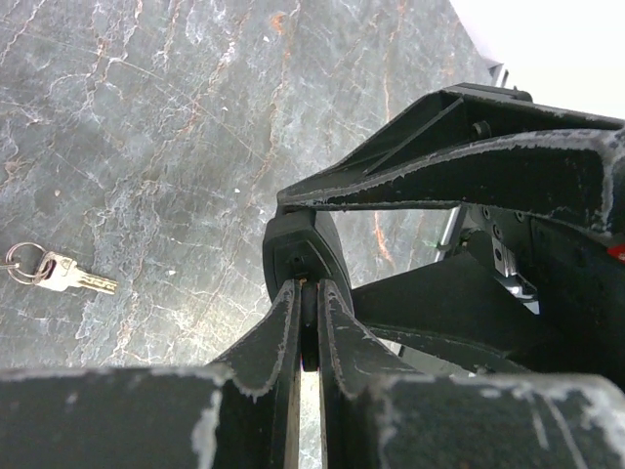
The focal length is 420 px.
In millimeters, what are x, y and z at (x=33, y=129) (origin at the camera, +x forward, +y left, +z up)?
(217, 144, 54)

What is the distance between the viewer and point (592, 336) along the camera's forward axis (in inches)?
4.99

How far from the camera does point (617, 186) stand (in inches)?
3.28

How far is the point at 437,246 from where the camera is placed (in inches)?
17.67

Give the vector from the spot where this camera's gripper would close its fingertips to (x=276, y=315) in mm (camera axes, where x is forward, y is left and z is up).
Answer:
(-42, 8, -1)

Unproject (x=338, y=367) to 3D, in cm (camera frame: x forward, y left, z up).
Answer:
(7.4, -0.5, -2.4)

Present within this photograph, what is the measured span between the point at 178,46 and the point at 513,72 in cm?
51.6

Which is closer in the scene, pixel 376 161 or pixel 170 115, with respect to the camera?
pixel 376 161

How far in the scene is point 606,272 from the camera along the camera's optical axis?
0.364 feet

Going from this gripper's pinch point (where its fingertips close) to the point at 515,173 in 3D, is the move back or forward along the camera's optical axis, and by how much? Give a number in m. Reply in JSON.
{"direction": "back", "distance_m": 0.044}

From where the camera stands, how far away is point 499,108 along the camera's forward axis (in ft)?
0.420

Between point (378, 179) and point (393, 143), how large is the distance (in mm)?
35

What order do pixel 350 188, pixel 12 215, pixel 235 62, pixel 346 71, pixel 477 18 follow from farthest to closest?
pixel 477 18 > pixel 346 71 > pixel 235 62 > pixel 12 215 > pixel 350 188

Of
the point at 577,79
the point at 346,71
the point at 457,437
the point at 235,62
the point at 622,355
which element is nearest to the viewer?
the point at 457,437

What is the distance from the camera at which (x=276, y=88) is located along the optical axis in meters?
0.324

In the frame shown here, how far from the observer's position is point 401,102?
430mm

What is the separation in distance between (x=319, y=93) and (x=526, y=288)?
0.821ft

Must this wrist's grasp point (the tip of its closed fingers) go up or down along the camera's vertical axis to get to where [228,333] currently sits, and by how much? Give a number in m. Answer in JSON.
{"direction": "down", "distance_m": 0.047}

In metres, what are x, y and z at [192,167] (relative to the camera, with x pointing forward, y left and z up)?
(0.274, 0.077, 0.043)

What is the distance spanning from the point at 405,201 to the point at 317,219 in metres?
0.036

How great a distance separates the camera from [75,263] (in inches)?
8.66

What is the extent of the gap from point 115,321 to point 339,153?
219mm

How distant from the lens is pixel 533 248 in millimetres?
145

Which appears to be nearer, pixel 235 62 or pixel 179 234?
pixel 179 234

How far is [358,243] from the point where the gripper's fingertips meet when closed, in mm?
225

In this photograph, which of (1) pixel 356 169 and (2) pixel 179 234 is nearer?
(1) pixel 356 169
